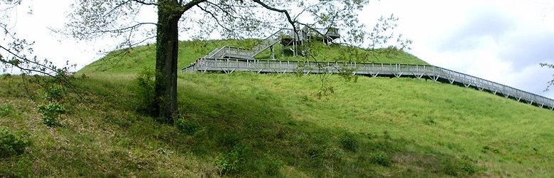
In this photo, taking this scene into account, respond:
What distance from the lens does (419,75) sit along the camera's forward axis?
46.4 meters

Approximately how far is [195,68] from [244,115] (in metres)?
17.8

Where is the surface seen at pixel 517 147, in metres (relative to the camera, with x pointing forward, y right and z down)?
(23.75, 13.22, 3.18)

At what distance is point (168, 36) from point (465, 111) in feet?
78.0

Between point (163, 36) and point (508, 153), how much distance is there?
59.5 ft

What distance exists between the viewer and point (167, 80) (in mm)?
15711

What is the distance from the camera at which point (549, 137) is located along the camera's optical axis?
1047 inches

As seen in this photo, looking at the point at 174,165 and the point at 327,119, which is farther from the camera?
the point at 327,119

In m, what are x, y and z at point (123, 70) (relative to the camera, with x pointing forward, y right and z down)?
(41.69, -14.77, -1.75)

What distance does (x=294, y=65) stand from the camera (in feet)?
131

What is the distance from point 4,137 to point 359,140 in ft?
47.0

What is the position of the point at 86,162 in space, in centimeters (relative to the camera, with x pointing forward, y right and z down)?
(995, -439, 169)

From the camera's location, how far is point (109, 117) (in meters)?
14.5

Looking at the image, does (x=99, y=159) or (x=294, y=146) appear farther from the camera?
(x=294, y=146)

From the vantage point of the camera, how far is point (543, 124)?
30.2 m

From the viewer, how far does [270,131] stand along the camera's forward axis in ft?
60.3

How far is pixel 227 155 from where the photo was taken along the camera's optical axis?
1245 cm

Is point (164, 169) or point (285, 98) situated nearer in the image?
point (164, 169)

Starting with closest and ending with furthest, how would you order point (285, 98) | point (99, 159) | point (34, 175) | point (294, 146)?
point (34, 175) → point (99, 159) → point (294, 146) → point (285, 98)

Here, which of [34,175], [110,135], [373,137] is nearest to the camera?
[34,175]

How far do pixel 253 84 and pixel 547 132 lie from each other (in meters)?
20.2

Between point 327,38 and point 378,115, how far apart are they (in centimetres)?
1348

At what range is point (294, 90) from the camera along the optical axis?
32.5 m
